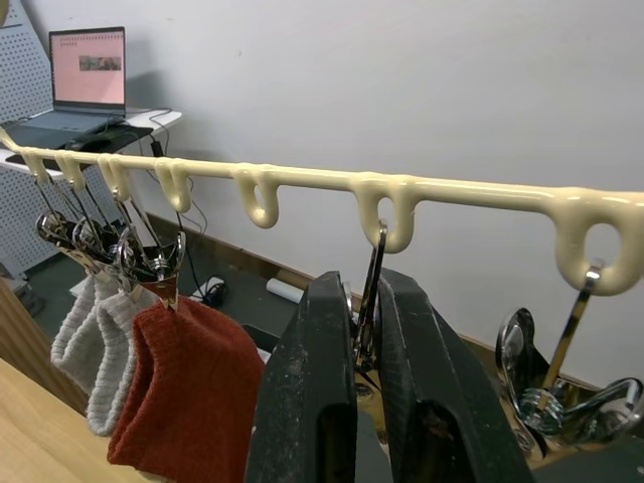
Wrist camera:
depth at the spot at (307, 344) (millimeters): 69
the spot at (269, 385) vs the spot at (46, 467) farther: spot at (46, 467)
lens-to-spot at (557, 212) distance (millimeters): 88
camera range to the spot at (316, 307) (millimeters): 77
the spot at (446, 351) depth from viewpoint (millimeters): 67
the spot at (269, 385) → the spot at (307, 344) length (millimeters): 10
